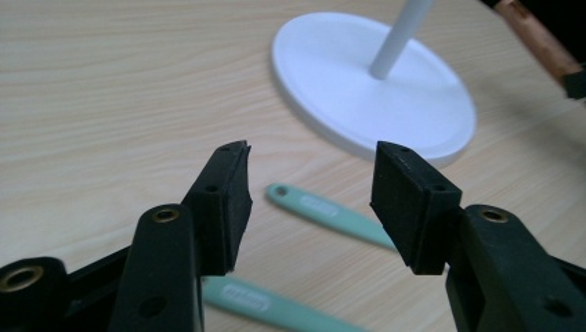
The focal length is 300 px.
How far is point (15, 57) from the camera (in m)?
0.210
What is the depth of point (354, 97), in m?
0.262
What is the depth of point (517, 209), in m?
0.250
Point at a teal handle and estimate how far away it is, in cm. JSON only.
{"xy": [322, 210], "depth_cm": 19.0}
